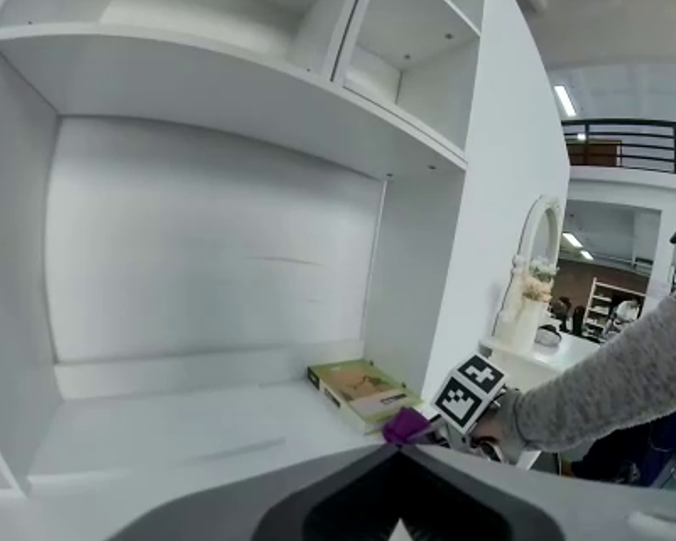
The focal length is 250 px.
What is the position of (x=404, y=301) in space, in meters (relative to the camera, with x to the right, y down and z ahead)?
(0.146, 0.068, 0.546)

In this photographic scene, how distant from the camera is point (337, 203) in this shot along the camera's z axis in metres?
0.60

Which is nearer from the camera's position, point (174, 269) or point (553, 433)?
point (553, 433)

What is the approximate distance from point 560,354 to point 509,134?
105.9cm

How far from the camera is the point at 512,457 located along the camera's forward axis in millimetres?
239

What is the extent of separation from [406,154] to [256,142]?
0.29m

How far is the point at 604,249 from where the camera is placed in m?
3.39

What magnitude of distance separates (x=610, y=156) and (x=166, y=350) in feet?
15.38

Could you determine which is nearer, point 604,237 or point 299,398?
point 299,398

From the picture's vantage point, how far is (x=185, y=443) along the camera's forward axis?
31.6cm

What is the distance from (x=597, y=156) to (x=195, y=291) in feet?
15.00

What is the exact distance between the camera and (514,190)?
38.45 inches

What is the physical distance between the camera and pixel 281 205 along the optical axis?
1.783 feet

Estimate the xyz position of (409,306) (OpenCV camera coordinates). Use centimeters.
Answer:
(15.4, 7.7, 53.1)

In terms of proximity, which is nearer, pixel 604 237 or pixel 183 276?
pixel 183 276

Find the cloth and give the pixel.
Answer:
(406, 426)

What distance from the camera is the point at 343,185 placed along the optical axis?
0.60 m

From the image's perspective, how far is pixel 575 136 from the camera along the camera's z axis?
2663 mm
